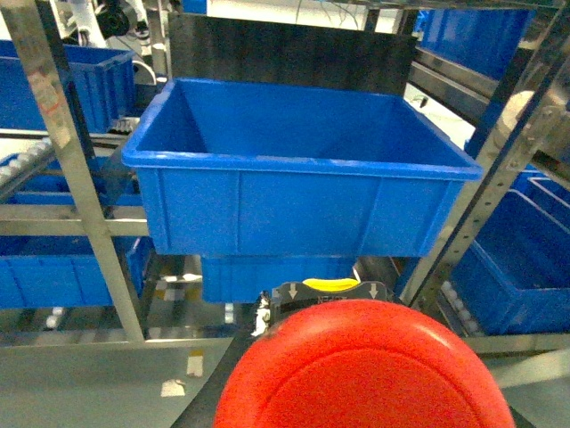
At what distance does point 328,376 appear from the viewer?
7.3 cm

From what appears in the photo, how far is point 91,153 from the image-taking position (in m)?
0.54

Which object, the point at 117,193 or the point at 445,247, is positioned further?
the point at 445,247

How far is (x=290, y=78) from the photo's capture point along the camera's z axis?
730 millimetres

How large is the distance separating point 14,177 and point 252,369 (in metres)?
0.80

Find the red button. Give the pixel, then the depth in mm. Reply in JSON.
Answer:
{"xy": [361, 369], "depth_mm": 73}

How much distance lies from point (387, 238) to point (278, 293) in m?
0.47

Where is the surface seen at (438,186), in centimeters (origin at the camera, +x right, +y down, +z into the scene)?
(20.1, -4.7, 49.8)

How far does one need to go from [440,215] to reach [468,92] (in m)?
0.41

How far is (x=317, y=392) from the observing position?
0.07 m

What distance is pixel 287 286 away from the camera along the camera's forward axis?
0.340ft

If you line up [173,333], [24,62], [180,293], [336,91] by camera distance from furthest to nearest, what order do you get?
[180,293]
[173,333]
[336,91]
[24,62]

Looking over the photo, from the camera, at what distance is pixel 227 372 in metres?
0.07

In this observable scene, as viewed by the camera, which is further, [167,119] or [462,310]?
[462,310]

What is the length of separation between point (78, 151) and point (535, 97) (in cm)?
71.5

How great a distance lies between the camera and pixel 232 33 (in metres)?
0.68

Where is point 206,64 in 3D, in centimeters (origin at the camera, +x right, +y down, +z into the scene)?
(-16.8, -30.3, 70.0)

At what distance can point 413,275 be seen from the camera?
81.8 centimetres
